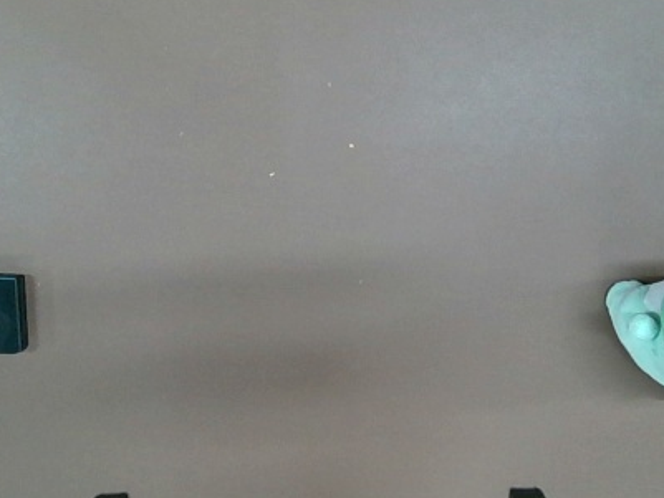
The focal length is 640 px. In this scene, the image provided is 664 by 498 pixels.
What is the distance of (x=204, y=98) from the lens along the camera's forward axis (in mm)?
635

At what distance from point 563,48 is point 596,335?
27.7 centimetres

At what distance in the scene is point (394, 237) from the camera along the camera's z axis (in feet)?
2.071

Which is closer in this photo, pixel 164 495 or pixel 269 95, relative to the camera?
pixel 269 95

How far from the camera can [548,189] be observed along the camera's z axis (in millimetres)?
606

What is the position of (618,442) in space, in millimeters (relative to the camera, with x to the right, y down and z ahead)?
(292, 197, 630)

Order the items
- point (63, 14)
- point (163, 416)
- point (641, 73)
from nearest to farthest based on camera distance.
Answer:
point (641, 73) → point (63, 14) → point (163, 416)

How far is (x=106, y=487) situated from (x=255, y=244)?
0.323 meters

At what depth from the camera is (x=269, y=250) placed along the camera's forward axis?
0.648m

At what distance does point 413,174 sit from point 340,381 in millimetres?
223

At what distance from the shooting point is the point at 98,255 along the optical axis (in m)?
0.671

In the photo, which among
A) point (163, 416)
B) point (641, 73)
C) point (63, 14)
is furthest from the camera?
point (163, 416)

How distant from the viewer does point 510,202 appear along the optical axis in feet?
2.010

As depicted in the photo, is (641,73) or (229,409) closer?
(641,73)

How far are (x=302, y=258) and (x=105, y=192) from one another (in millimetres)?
211

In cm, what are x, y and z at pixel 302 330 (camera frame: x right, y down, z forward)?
(-3.0, 8.3, 65.5)

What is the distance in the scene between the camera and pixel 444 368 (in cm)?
64.2

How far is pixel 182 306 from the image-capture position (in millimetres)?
667

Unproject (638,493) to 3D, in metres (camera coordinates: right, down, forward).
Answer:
(0.316, 0.253, 0.635)

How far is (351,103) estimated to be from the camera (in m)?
0.618

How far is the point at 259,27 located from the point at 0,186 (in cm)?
31.2

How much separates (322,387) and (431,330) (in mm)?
128

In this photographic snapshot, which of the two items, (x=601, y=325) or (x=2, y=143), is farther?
(x=2, y=143)
